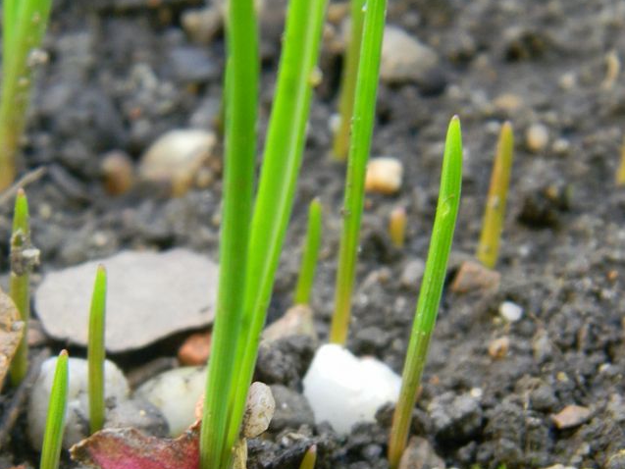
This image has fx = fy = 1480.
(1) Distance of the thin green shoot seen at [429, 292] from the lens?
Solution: 0.198 meters
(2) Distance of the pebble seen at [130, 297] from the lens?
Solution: 0.243 meters
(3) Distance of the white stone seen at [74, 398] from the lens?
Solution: 0.221 meters
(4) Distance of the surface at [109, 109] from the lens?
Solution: 0.286 meters
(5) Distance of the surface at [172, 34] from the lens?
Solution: 0.304 meters
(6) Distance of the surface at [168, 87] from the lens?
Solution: 0.294 meters
